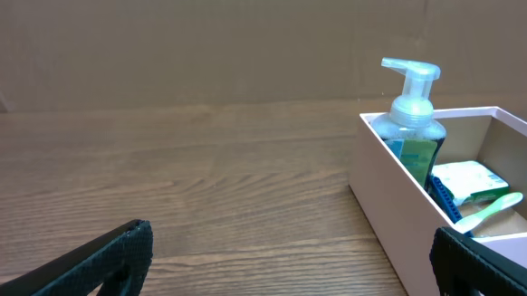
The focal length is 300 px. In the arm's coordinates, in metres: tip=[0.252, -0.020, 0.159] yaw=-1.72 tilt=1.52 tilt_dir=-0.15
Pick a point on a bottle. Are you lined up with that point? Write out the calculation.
Bottle: at (412, 125)
Going straight down, the gripper lands: below the picture
Offset right in the picture ≈ 0.127 m
Offset up in the picture ≈ 0.203 m
Picture right, in the arm's axes = (cos(yaw), sin(yaw)) = (cos(-1.72), sin(-1.72)) = (-0.149, -0.989)
Picture up, in the arm's axes = (-sin(yaw), cos(yaw)) = (0.989, -0.149)
Move = offset right × picture right + offset up × picture up = 0.127 × (-0.149, -0.989) + 0.203 × (0.989, -0.149) = (0.182, -0.156) m
Target = tip + move = (0.252, -0.020) + (0.182, -0.156) = (0.434, -0.176) m
Distance to move = √(0.182² + (-0.156)²) = 0.240 m
Lined up (within 0.02 m)? 0.240 ≥ 0.02, so no
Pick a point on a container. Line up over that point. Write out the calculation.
Container: at (397, 206)
Going straight down, the gripper lands: below the picture
Offset right in the picture ≈ 0.099 m
Offset up in the picture ≈ 0.132 m
Picture right, in the arm's axes = (cos(yaw), sin(yaw)) = (cos(-1.72), sin(-1.72)) = (-0.149, -0.989)
Picture up, in the arm's axes = (-sin(yaw), cos(yaw)) = (0.989, -0.149)
Move = offset right × picture right + offset up × picture up = 0.099 × (-0.149, -0.989) + 0.132 × (0.989, -0.149) = (0.116, -0.118) m
Target = tip + move = (0.252, -0.020) + (0.116, -0.118) = (0.368, -0.138) m
Distance to move = √(0.116² + (-0.118)²) = 0.165 m
Already lined up (within 0.02 m)? 0.165 ≥ 0.02, so no
